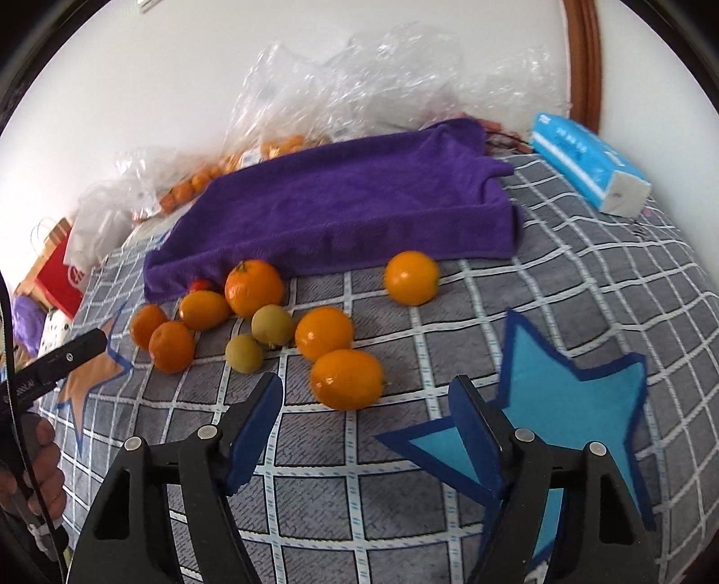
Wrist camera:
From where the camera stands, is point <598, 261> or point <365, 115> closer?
point <598, 261>
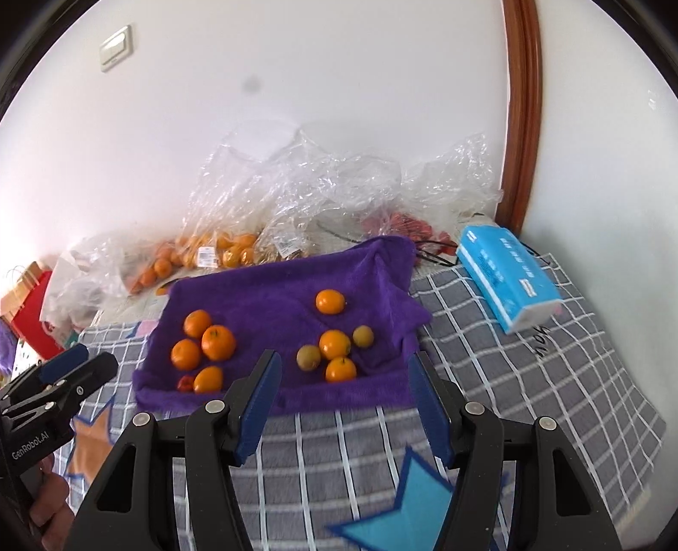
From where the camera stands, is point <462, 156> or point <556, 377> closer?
point <556, 377>
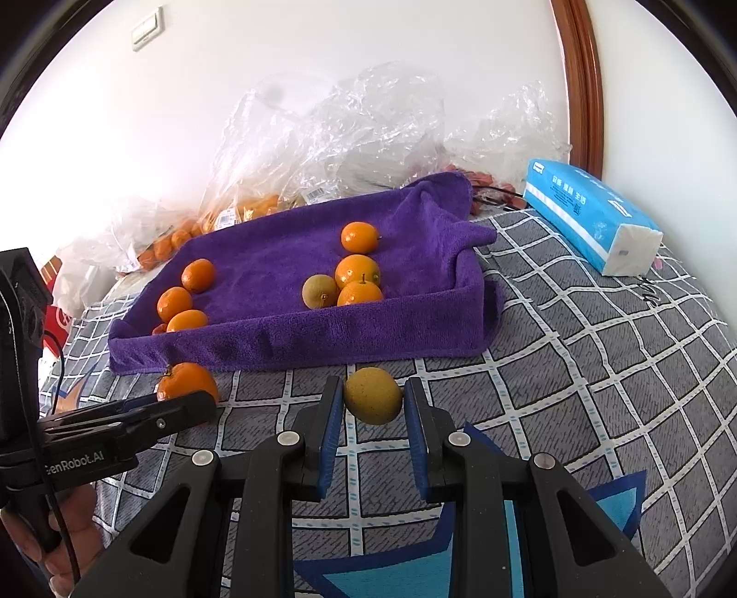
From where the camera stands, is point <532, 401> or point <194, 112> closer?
point <532, 401>
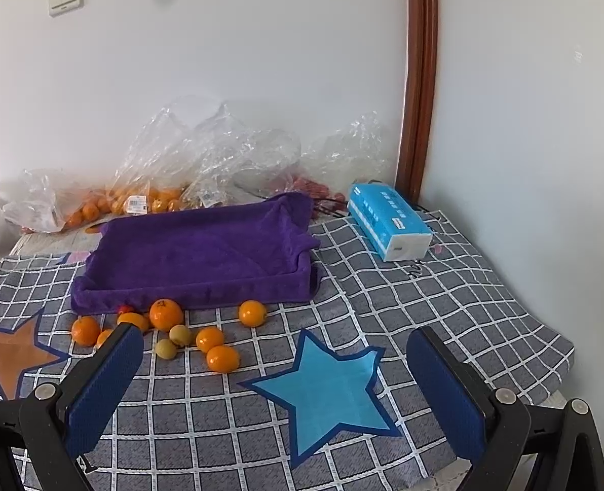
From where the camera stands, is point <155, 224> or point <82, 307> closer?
point <82, 307>
